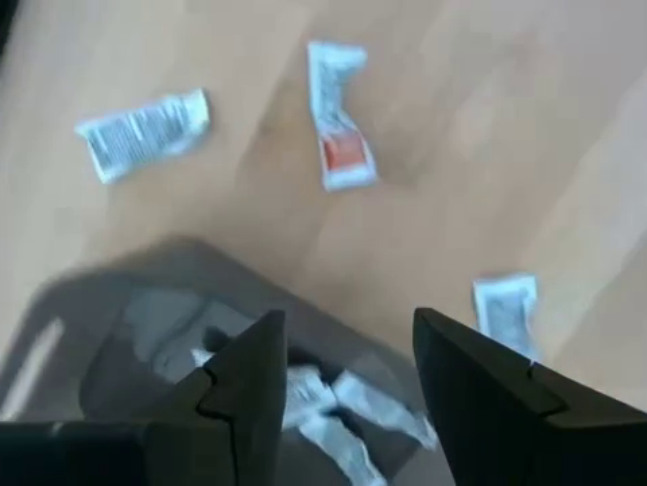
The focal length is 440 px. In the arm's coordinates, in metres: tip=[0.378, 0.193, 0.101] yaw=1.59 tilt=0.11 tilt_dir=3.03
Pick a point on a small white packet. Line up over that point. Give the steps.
Small white packet: at (134, 137)
Going straight down, the gripper lands at: (325, 237)
Offset right in the image ≈ -0.085 m
Offset up in the image ≈ 0.048 m
Image right, in the arm's axes = (cos(yaw), sin(yaw)) = (cos(1.59), sin(1.59)) = (-0.019, 1.000)
Image up, in the arm's axes = (-sin(yaw), cos(yaw)) = (-1.000, -0.019)
Move = offset right × image right + offset up × image up = -0.085 × (-0.019, 1.000) + 0.048 × (-1.000, -0.019) = (-0.046, -0.086) m
Target = tip + move = (0.378, 0.193) + (-0.046, -0.086) = (0.332, 0.107) m
Distance to move = √((-0.046)² + (-0.086)²) = 0.098 m
Lined up before the move (within 0.02 m)? 0.098 ≥ 0.02, so no
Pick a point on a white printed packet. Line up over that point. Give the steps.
White printed packet: at (506, 296)
Going straight down, the gripper lands at: (325, 237)
Offset right in the image ≈ 0.089 m
Offset up in the image ≈ -0.029 m
Image right, in the arm's axes = (cos(yaw), sin(yaw)) = (cos(1.59), sin(1.59)) = (-0.019, 1.000)
Image up, in the arm's axes = (-sin(yaw), cos(yaw)) = (-1.000, -0.019)
Move = offset right × image right + offset up × image up = 0.089 × (-0.019, 1.000) + (-0.029) × (-1.000, -0.019) = (0.027, 0.090) m
Target = tip + move = (0.378, 0.193) + (0.027, 0.090) = (0.405, 0.283) m
Distance to move = √(0.027² + 0.090²) = 0.094 m
Lined up before the move (within 0.02 m)? 0.094 ≥ 0.02, so no
